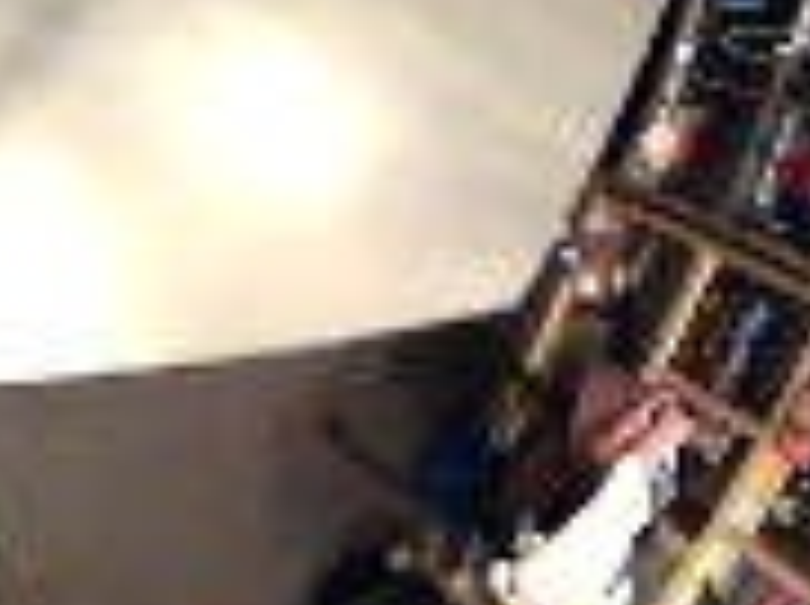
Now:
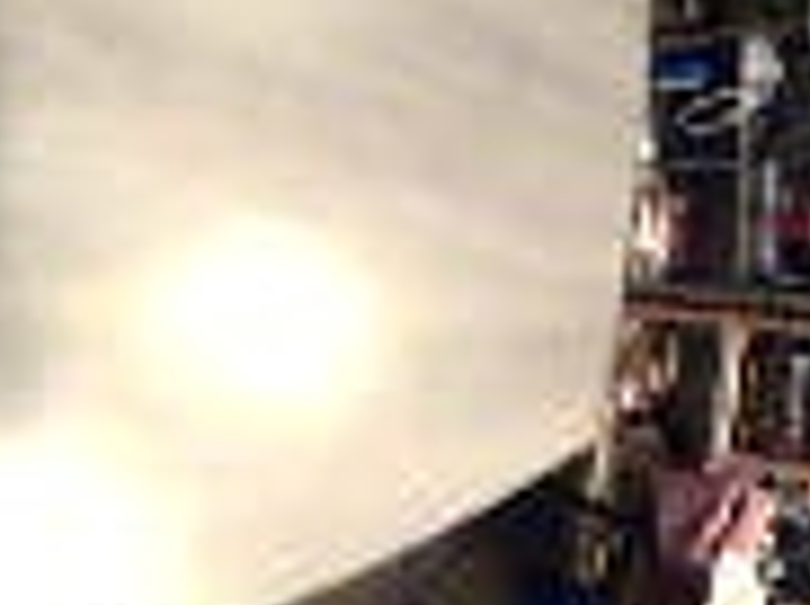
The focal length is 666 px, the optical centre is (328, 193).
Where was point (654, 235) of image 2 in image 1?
[661, 141]
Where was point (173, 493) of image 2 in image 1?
[134, 233]
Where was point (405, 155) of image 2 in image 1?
out of view
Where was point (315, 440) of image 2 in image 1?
[273, 219]
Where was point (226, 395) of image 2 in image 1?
[202, 157]
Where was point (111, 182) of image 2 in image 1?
out of view
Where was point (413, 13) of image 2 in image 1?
out of view
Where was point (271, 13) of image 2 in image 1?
out of view
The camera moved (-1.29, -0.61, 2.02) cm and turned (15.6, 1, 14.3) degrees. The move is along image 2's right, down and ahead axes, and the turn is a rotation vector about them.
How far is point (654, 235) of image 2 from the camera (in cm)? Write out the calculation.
In image 1: (661, 141)
Lens distortion: too large to triangulate
Estimated depth ~ 192.8 cm
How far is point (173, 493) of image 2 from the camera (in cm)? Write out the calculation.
In image 1: (134, 233)
Lens distortion: too large to triangulate
Estimated depth ~ 26.8 cm
